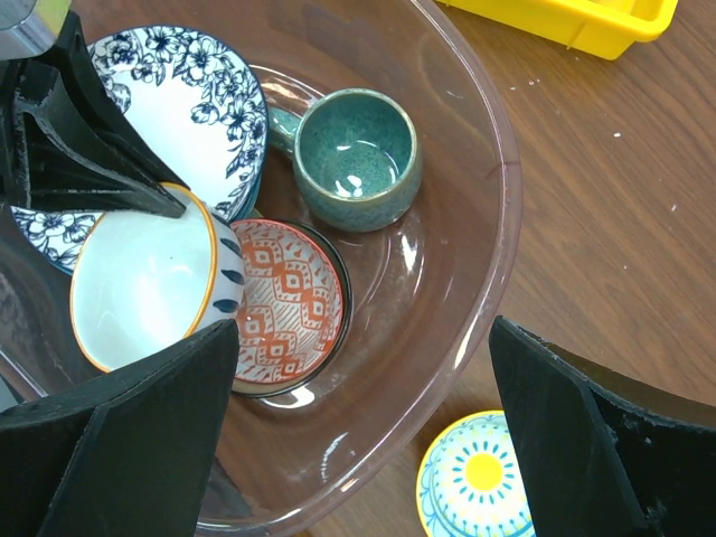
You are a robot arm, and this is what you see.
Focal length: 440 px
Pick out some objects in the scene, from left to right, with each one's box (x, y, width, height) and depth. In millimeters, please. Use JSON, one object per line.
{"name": "transparent brown plastic basin", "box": [0, 0, 521, 536], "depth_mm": 402}
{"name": "blue floral plate", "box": [12, 26, 255, 247], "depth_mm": 361}
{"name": "orange patterned bowl", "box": [232, 219, 111, 165], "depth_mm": 329}
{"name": "green ceramic mug", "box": [268, 88, 154, 144], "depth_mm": 406}
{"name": "blue floral plate", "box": [416, 411, 120, 126], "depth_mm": 371}

